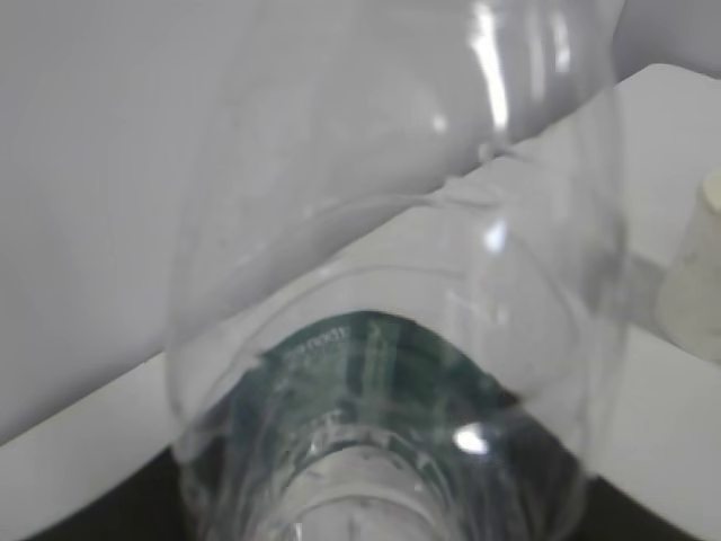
Estimate the distance that separates the spot at 586,380 and the spot at 590,337. Taking depth into account, the spot at 586,380 and the spot at 590,337 are 1.6 in apart.
Which would the camera see as farther away: the spot at 254,47 or the spot at 586,380? When the spot at 254,47 and the spot at 586,380 are compared by camera distance, the farther is the spot at 586,380.
how far away is the spot at 590,337 from the camera in this shot The distance from the camera to the spot at 590,337 comes out to 13.3 in.
When you look at this picture and think about how far things are from the camera, which would you say is nearer, the spot at 714,419 or the spot at 45,213? In the depth comparison of the spot at 714,419 and the spot at 45,213, the closer one is the spot at 45,213.
Okay, how far behind the spot at 143,263 does the spot at 643,141 sit? Subtracting the depth of the spot at 143,263 from that of the spot at 643,141 gives 10.8 in.
